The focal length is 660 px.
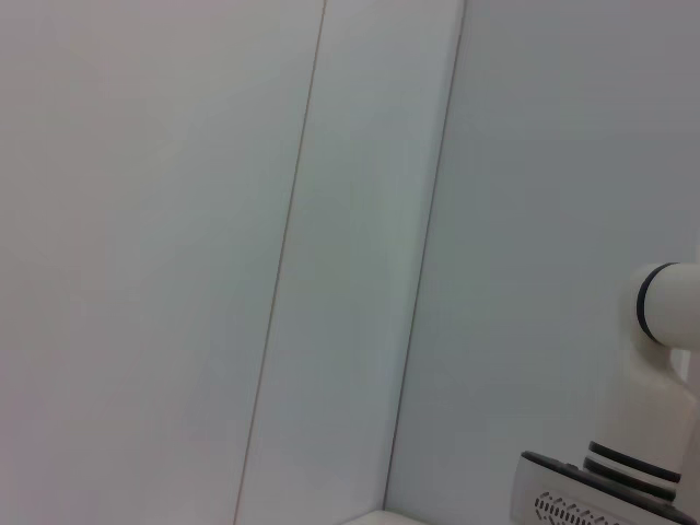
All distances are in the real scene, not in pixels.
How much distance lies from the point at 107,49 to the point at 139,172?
0.095m

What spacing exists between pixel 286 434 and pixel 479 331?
36.6cm

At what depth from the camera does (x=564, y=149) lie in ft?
3.217

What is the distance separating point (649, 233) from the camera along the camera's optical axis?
91.6 centimetres

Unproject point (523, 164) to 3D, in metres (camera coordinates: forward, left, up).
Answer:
(1.007, -0.272, 0.152)

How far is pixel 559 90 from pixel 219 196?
60.3 centimetres

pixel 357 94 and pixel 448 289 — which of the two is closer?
pixel 357 94

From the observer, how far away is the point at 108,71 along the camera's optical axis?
0.505 m

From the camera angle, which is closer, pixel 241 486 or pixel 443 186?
pixel 241 486

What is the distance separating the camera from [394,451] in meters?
1.056

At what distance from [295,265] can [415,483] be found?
0.469 m

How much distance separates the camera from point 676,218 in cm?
90.3

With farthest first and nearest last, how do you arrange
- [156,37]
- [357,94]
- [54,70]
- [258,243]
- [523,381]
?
[523,381] > [357,94] > [258,243] > [156,37] > [54,70]

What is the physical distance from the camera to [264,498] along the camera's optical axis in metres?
0.767

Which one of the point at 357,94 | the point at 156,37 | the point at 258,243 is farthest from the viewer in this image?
the point at 357,94

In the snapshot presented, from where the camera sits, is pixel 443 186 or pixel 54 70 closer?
pixel 54 70

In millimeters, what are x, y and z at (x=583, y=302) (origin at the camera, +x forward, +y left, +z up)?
(944, -339, -52)

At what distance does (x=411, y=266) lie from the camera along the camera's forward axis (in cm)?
103.3

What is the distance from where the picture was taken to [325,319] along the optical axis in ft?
2.722

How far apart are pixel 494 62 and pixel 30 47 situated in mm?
767

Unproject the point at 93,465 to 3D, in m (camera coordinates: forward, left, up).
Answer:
(0.542, 0.201, -0.161)

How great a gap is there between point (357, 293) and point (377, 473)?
311 millimetres

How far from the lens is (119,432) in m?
0.561
